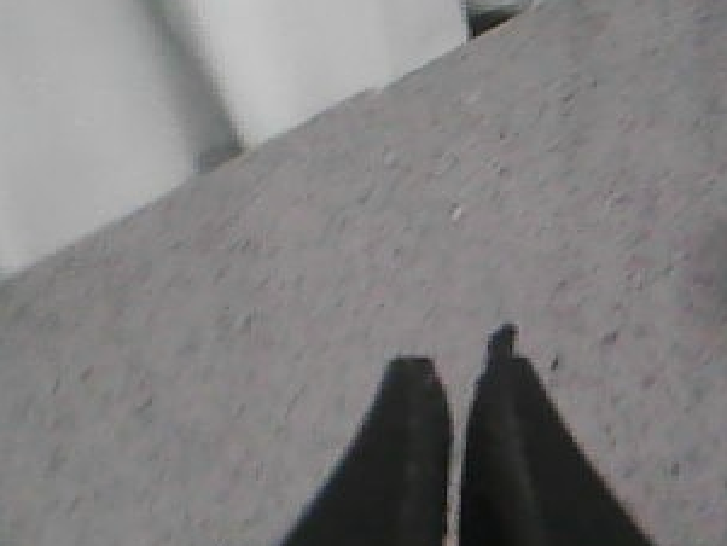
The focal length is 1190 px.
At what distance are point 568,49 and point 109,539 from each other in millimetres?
292

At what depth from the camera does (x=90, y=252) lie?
0.490 metres

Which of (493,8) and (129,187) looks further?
(493,8)

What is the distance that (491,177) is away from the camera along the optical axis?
0.491 metres

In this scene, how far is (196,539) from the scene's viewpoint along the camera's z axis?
39.4cm

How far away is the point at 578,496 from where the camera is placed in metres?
0.088

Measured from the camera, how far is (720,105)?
50.2 centimetres

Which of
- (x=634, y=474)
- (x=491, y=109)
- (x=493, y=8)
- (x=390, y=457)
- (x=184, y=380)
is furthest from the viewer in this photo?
(x=493, y=8)

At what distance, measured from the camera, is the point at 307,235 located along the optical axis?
0.482 meters

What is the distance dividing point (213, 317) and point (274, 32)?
12.3cm

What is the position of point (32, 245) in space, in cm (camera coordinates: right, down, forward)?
(-12.9, -1.2, 48.6)

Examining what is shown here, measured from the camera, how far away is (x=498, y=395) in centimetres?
10.4

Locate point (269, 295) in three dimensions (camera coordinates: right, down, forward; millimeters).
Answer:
(-35, 8, 462)

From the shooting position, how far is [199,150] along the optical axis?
0.526 metres

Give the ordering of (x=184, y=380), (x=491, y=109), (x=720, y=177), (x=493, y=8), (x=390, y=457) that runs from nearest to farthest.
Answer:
1. (x=390, y=457)
2. (x=184, y=380)
3. (x=720, y=177)
4. (x=491, y=109)
5. (x=493, y=8)

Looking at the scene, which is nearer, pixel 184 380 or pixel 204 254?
pixel 184 380

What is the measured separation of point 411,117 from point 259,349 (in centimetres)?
13.7

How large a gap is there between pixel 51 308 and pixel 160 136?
84 millimetres

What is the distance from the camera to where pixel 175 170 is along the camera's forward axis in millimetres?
517

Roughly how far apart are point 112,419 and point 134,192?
113 millimetres

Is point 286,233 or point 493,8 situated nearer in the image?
point 286,233

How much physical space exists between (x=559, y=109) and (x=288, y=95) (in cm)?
11.9

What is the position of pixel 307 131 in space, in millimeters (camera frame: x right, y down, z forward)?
(-25, -62, 526)
